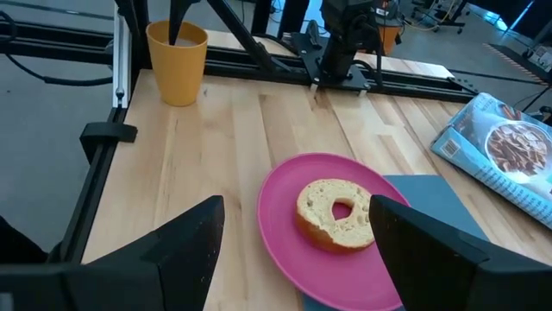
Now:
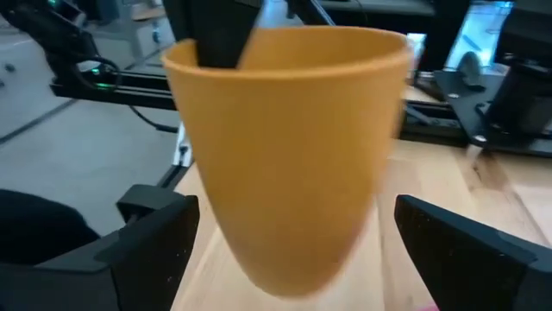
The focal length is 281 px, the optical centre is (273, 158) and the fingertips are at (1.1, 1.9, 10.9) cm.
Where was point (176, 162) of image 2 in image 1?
[115, 105]
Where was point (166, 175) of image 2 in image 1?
[112, 114]
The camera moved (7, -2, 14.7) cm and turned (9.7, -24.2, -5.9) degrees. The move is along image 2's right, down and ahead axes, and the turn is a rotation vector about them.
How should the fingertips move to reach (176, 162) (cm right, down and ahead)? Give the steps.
In image 1: (115, 105)
Lens distortion: small
Without the rotation = (115, 105) rotated by (-9.7, 24.2, 5.9) degrees = (252, 149)
Parallax in x = 252 - 176 = 76 px
Pixels from centre = 252 - 273 = -21 px
Depth = (focal length * move right - pixels from centre * move ahead) / parallax = (281 * 7 - (-21) * 14.7) / 76 = (1967 - (-308.7)) / 76 = 2275.7 / 76 = 29.9 cm
Right of the camera = (x - centre x) * depth / focal length = (176 - 273) * 29.9 / 281 = -10.3 cm
Down from the camera = (y - centre y) * depth / focal length = (162 - 158) * 29.9 / 281 = 0.4 cm
From the fingertips = (right, down, depth) - fingertips = (-10.3, 0.4, 29.9) - (1.1, 1.9, 10.9) = (-11.4, -1.5, 19.0) cm
Between the fingers? no
